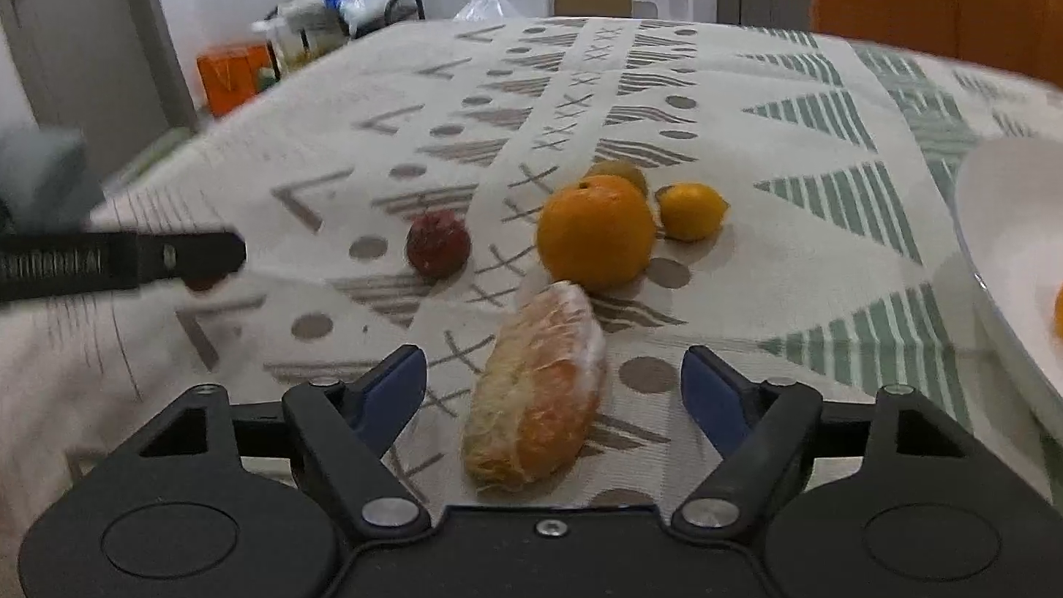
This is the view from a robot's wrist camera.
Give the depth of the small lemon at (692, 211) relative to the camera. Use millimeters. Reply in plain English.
The small lemon at (692, 211) has a depth from the camera of 208 millimeters.
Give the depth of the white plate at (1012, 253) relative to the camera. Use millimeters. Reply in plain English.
The white plate at (1012, 253) has a depth from the camera of 171 millimeters.
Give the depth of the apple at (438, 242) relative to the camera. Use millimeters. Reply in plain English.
The apple at (438, 242) has a depth from the camera of 206 millimeters.
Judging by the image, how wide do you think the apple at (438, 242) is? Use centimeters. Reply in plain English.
To fit around the apple at (438, 242), the fingers should spread 2.6 centimeters.
